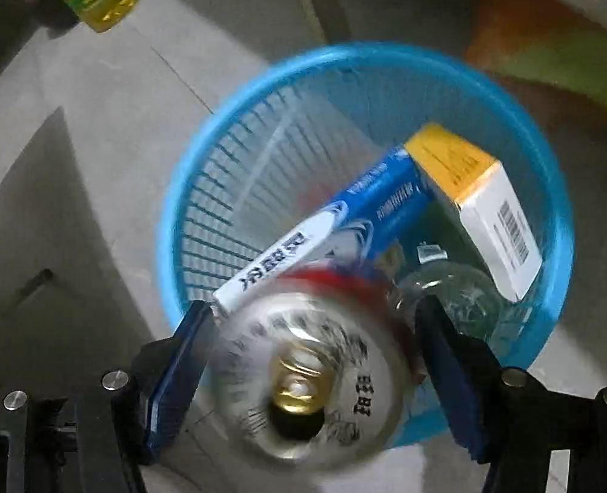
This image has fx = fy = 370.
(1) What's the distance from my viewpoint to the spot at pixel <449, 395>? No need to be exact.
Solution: approximately 8 cm
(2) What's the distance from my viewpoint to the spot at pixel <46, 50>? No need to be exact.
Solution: approximately 83 cm
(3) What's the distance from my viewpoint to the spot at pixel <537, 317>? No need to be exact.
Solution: approximately 17 cm
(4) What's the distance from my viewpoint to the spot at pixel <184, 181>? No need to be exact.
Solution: approximately 24 cm
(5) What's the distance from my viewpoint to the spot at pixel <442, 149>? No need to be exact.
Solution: approximately 21 cm
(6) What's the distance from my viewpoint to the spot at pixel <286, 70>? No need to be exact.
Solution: approximately 23 cm
